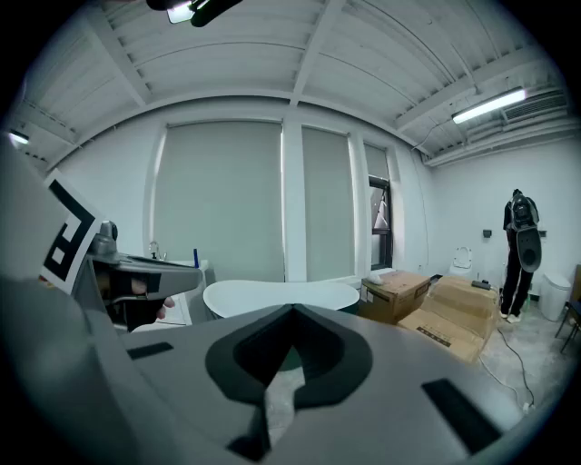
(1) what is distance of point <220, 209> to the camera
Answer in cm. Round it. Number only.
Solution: 137
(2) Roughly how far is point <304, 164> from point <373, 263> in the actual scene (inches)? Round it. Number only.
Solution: 77
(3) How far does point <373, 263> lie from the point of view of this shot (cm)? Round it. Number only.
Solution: 218
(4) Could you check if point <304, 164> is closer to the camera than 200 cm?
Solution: yes
